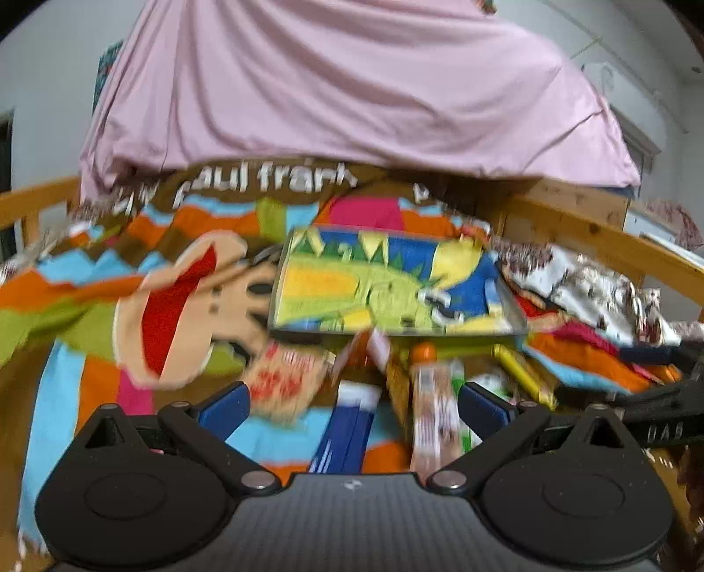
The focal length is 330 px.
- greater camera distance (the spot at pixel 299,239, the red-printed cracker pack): The spot at pixel 299,239
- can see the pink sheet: Yes
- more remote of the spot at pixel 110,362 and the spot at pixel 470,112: The spot at pixel 470,112
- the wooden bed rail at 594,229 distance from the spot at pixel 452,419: 20 inches
